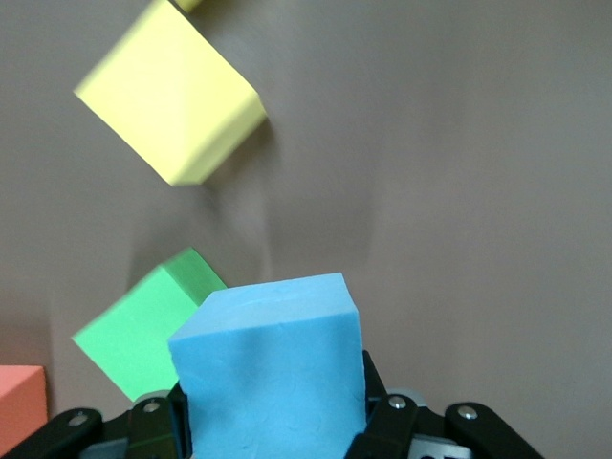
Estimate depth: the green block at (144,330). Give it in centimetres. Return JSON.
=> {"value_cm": 19.0}
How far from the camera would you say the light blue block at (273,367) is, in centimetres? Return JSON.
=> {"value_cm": 11.3}
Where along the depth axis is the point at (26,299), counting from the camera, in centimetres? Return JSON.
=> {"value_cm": 24.6}
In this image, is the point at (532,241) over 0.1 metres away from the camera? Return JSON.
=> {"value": true}
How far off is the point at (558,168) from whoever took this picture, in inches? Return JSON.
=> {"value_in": 9.7}
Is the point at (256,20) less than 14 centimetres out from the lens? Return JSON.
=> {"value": false}
